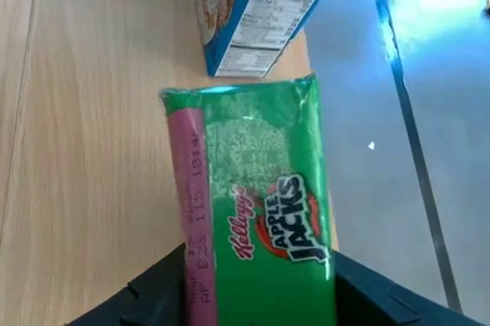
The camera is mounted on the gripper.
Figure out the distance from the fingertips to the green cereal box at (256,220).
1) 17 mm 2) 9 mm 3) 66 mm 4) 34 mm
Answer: 4
